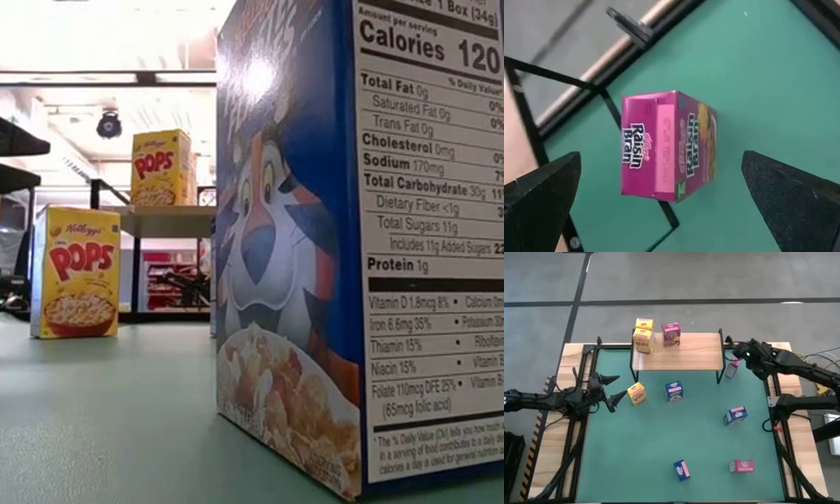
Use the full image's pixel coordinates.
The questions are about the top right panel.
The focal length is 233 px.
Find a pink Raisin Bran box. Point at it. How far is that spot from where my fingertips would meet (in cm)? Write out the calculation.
Where the fingertips would meet: at (674, 163), depth ~ 10.9 cm
Pink Raisin Bran box: at (664, 144), depth ~ 14.2 cm
Ahead = object depth - fingertip depth = 14.2 - 10.9 = 3.3 cm
Right of the fingertips ~ -0.3 cm
Down from the fingertips ~ -0.5 cm
Straight-line distance = sqrt(ahead**2 + right**2 + down**2) = sqrt(3.3**2 + (-0.3)**2 + (-0.5)**2) = 3.4 cm
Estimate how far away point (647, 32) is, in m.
0.290
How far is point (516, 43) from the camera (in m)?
1.707
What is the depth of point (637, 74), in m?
0.320
